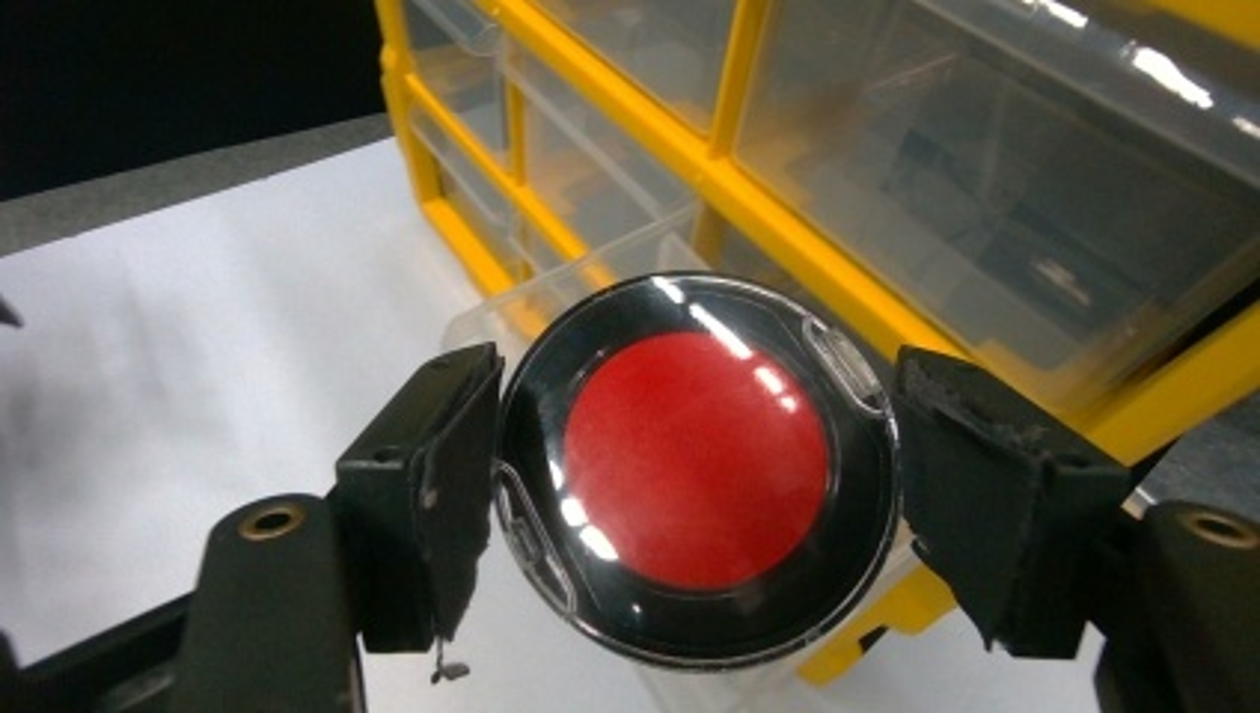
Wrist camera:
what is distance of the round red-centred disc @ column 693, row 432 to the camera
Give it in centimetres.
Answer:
The camera is 8.2 centimetres from the round red-centred disc @ column 693, row 432.
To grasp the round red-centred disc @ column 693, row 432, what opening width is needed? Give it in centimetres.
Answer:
It measures about 3.3 centimetres.
